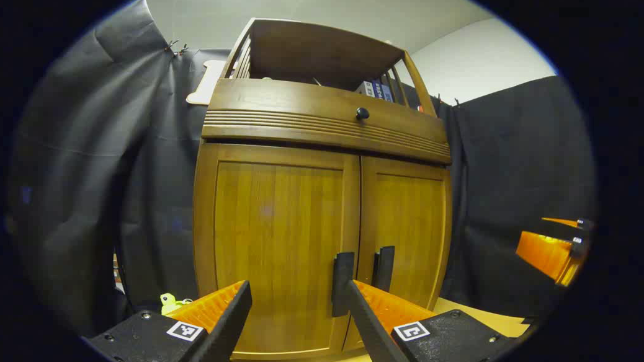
How far is it from the wooden shoe cabinet at (x=326, y=136) over to the dark upright handle at (x=342, y=281)? [centimetres]
Answer:
25.0 cm
Tell me whether the wooden shoe cabinet at (x=326, y=136) is closer to the camera than the dark upright handle at (x=342, y=281). Reply YES or NO.
Answer:
NO
Could you estimate how far pixel (x=290, y=61) is from the camera? [centimetres]
Answer:
61.1 cm
Please give distance of the round knob at (x=362, y=113) from pixel (x=312, y=119). [centimetres]
Answer:
8.9 cm
does the round knob at (x=362, y=113) sit closer to the lens than pixel (x=208, y=176) does
Reply YES or NO.
Answer:
NO
How far from pixel (x=296, y=318) is pixel (x=310, y=122)? [centimetres]
Answer:
36.5 cm
